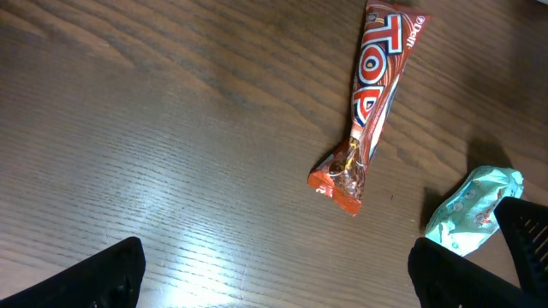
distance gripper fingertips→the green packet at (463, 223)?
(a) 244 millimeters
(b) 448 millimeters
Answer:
a
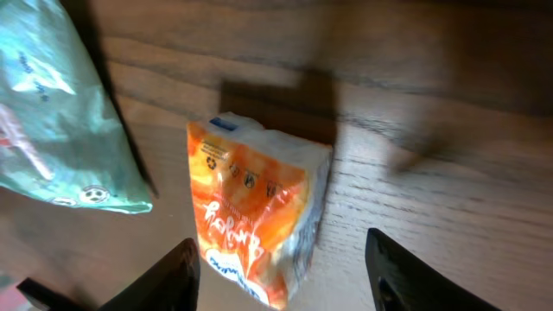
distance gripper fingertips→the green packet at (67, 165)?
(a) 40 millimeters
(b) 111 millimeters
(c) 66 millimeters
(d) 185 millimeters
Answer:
b
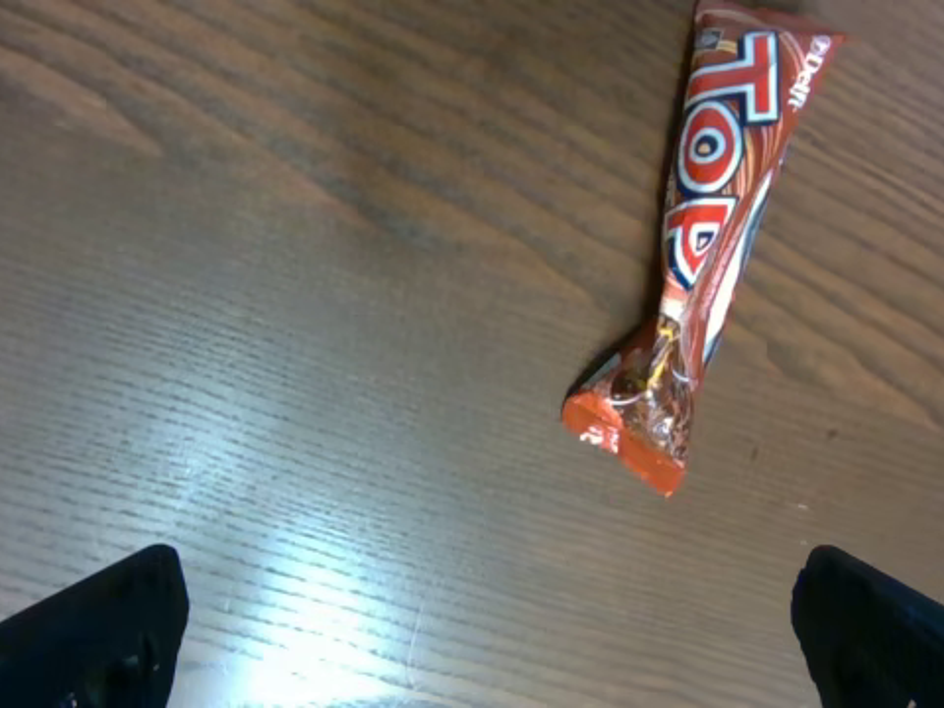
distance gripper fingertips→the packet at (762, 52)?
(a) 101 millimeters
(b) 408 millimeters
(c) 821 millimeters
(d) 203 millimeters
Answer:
d
